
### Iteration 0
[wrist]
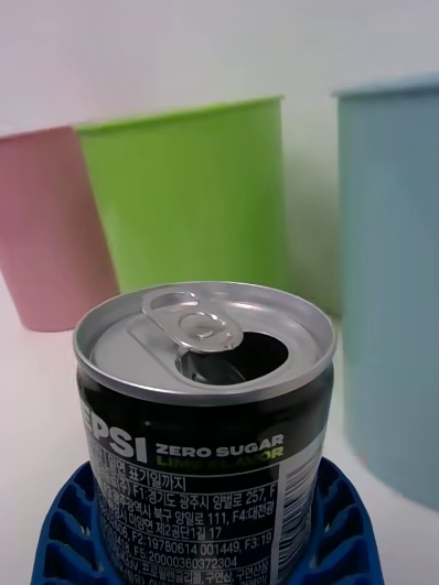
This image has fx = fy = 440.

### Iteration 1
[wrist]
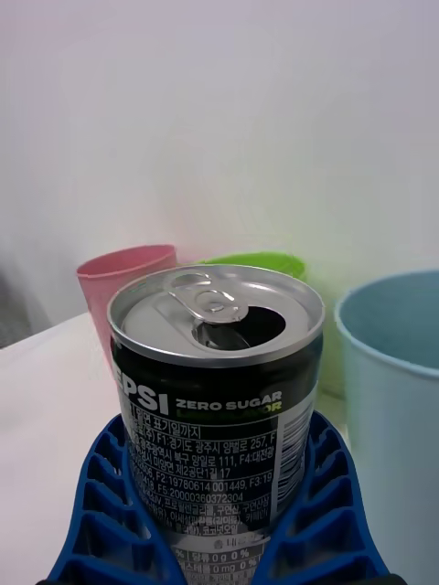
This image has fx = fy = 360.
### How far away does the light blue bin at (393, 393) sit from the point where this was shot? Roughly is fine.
Approx. 0.21 metres

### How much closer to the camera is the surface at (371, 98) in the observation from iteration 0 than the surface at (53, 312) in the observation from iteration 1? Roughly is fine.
1.06 metres

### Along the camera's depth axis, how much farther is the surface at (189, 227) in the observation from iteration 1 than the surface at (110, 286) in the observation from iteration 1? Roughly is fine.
Approx. 0.10 metres

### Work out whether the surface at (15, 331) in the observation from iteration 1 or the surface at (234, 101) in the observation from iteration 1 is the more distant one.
The surface at (15, 331) in the observation from iteration 1

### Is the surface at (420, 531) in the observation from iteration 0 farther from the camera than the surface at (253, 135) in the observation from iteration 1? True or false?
False

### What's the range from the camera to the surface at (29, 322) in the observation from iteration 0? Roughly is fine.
Approx. 0.51 metres

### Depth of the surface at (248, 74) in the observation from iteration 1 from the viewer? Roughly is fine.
Approx. 0.42 metres

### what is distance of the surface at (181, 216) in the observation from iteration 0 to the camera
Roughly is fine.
Approx. 0.30 metres

